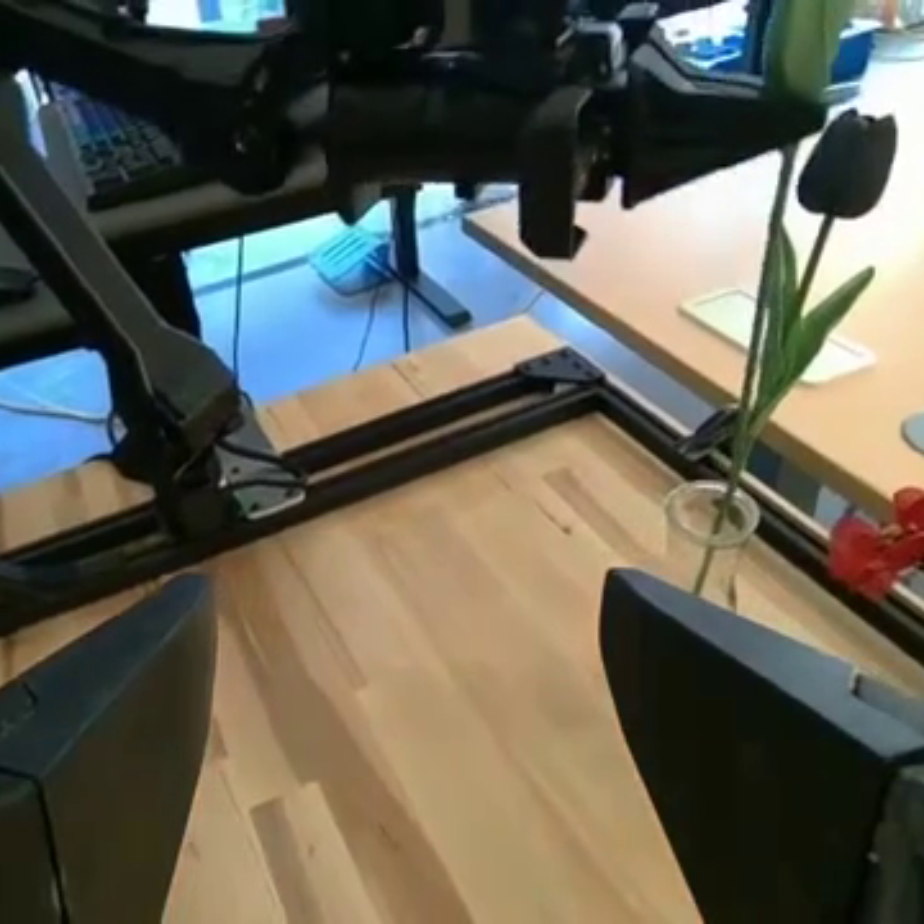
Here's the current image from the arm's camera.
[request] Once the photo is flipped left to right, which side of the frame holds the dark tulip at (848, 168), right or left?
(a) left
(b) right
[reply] (a) left
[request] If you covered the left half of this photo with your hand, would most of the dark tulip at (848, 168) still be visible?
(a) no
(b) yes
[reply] (b) yes
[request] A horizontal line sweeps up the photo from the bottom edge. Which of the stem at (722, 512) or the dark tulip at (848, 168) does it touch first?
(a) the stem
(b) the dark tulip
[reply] (a) the stem
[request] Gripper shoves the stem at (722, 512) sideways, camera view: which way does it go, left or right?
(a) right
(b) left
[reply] (a) right
